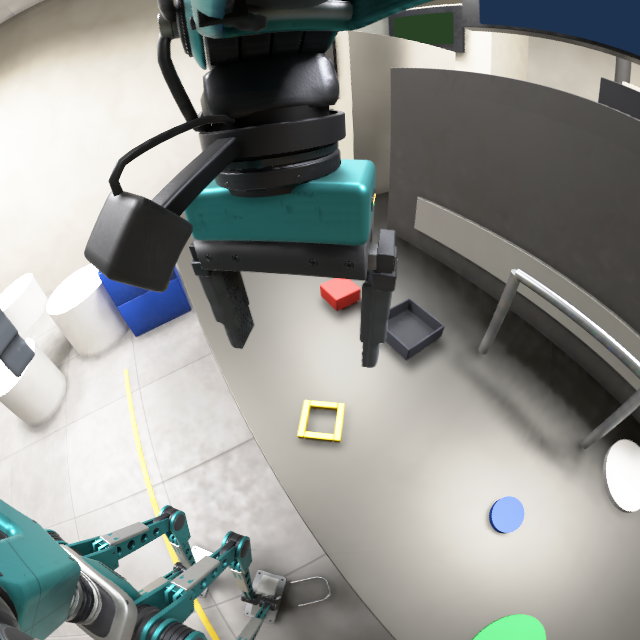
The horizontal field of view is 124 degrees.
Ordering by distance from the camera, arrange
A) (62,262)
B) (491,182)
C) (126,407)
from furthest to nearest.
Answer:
(62,262) > (126,407) > (491,182)

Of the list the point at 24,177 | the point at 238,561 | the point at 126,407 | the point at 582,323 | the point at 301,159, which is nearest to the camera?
the point at 301,159

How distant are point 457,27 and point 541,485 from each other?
203.6 cm

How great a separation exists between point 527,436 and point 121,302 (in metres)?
1.970

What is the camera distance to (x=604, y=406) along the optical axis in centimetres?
32.5

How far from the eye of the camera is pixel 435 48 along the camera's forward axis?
649 millimetres

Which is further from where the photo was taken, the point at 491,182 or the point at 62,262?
the point at 62,262

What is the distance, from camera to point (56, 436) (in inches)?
46.75

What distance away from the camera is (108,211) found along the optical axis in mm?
66

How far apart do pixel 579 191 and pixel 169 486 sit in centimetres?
160.6

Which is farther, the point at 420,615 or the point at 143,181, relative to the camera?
the point at 143,181

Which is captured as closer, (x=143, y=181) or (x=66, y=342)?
(x=66, y=342)

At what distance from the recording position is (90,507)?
0.929 metres

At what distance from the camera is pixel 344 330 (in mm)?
499

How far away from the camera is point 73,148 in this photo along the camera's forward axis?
1.748 metres

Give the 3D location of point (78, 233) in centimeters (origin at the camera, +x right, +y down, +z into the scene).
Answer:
(-248.3, -88.9, 224.3)

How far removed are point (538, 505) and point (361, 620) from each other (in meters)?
0.930

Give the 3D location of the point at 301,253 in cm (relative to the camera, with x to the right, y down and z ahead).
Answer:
(-0.9, -3.2, 14.1)

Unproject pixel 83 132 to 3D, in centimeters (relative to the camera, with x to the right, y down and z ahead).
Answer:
(-219.0, -173.6, 172.1)

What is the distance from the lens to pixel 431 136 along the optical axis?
0.479 m

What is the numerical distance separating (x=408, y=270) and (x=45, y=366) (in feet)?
6.830

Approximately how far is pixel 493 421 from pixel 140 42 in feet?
11.330

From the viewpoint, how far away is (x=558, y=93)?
0.762 feet
